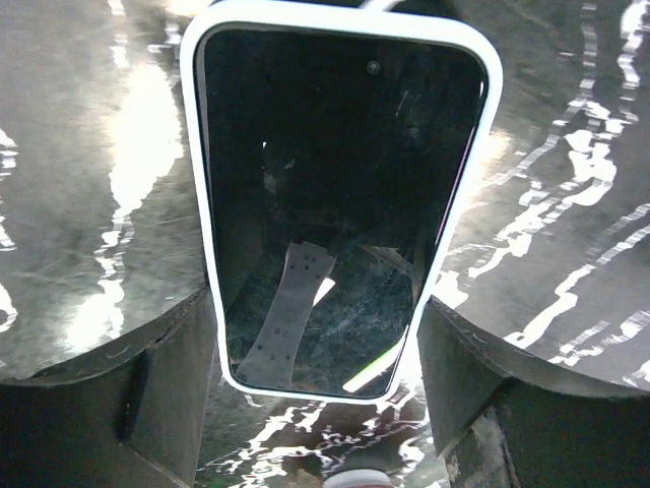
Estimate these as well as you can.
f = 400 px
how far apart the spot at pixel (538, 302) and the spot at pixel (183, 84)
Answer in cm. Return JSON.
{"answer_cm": 16.3}
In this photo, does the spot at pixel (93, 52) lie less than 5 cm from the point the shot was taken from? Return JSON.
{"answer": false}
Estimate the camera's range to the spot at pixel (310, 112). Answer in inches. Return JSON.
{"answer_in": 4.0}
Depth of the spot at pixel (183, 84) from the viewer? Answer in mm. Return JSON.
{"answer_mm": 100}
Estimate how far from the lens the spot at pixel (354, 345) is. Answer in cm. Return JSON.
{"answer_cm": 15.5}
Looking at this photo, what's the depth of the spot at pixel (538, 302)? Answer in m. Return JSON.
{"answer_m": 0.173}
